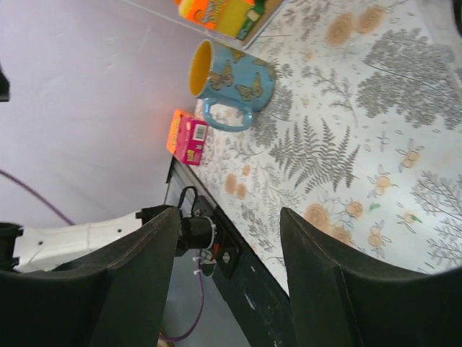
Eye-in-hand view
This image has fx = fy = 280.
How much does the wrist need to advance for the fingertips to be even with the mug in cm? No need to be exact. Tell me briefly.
29 cm in the pointing direction.
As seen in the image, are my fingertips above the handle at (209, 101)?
No.
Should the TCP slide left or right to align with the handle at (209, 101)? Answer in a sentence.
The answer is left.
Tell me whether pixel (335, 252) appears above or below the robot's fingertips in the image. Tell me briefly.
Pixel (335, 252) appears below the robot's fingertips in the image.
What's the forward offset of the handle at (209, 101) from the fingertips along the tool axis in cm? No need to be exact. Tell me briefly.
Roughly 28 cm ahead of the tips.
